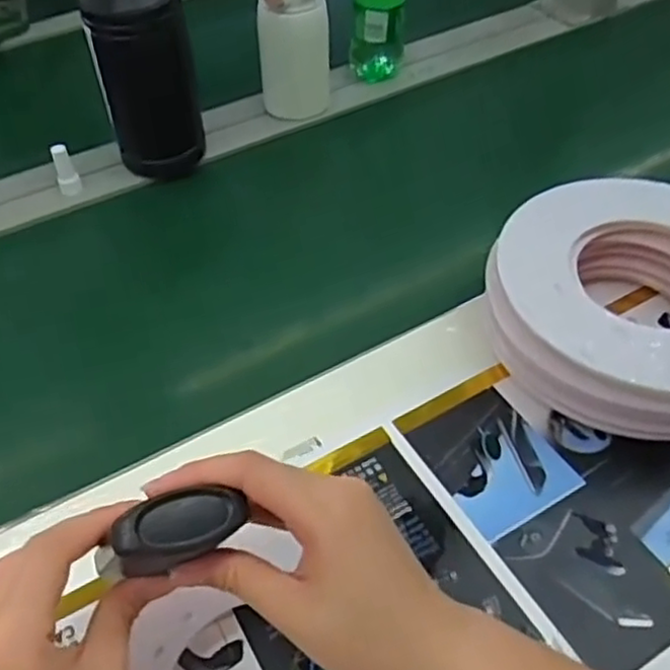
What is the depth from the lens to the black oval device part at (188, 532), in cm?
27.8
